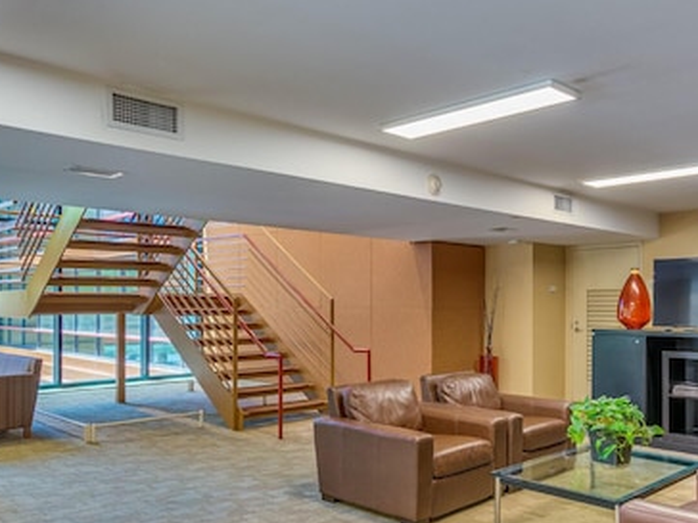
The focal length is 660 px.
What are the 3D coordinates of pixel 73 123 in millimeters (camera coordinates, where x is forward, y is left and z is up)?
(3420, 1337, 667)

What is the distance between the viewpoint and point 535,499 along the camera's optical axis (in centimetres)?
442

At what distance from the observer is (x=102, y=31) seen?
2.92 meters

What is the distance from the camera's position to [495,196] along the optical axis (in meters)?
5.66

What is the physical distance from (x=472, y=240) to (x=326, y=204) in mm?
3095

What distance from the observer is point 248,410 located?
7.26 metres

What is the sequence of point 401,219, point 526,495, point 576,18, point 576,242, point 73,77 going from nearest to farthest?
point 576,18
point 73,77
point 526,495
point 401,219
point 576,242

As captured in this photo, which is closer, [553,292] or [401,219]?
[401,219]

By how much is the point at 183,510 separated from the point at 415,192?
2787mm

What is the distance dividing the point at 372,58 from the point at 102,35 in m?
1.16

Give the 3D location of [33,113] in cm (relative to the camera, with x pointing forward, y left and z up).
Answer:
(329, 147, 68)

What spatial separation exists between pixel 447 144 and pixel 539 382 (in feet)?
14.4

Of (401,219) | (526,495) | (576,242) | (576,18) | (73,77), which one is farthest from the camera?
(576,242)

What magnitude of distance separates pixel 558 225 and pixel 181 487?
167 inches

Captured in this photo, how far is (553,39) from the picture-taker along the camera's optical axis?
2.83m

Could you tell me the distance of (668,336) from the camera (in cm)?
621

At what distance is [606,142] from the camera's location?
4.47 m

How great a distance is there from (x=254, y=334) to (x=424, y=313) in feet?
7.31

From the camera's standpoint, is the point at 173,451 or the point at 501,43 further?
the point at 173,451

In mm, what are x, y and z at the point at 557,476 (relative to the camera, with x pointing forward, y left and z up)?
(3827, -1259, -1298)

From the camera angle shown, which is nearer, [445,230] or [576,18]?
[576,18]

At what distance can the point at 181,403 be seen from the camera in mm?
8926

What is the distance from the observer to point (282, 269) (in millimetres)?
9487
